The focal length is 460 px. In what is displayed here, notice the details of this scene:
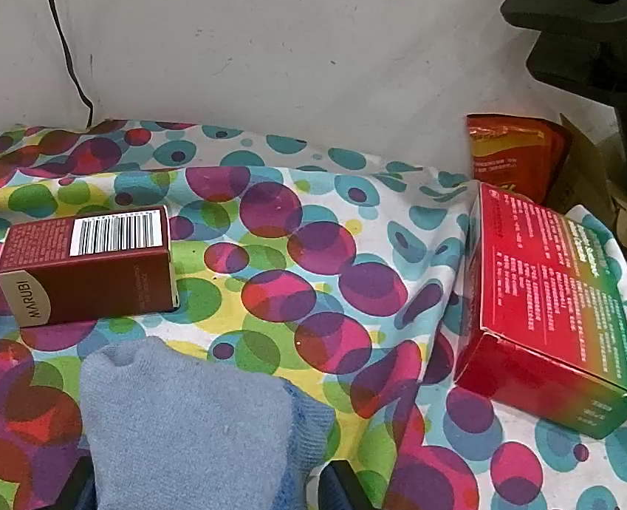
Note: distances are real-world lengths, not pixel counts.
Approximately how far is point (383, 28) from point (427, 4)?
0.031 meters

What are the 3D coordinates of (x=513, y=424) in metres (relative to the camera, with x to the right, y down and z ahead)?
(0.076, 0.056, 0.146)

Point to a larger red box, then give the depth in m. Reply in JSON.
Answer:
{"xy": [548, 311], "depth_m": 0.151}

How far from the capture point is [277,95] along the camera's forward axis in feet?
0.878

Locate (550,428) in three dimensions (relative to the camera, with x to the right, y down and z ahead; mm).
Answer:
(94, 58, 148)

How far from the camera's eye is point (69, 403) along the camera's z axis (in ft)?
0.402

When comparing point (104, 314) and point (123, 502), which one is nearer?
point (123, 502)

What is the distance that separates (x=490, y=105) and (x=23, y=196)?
0.882 ft

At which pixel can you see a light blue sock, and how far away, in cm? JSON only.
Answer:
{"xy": [193, 466], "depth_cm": 8.2}

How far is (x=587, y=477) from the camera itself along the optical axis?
0.133 metres

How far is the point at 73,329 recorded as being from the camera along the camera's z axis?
0.145 metres

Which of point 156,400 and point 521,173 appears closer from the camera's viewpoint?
point 156,400

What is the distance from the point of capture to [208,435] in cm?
8.8

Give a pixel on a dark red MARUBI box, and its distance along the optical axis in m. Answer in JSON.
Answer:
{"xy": [86, 263], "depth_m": 0.134}

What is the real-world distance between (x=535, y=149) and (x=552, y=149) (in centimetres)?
1.2

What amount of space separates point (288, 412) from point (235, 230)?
112mm

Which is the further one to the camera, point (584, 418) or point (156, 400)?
point (584, 418)

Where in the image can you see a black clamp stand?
(607, 60)

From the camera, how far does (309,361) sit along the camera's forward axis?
15.3 cm

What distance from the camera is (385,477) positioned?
0.356ft

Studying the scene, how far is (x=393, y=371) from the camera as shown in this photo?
0.444 ft
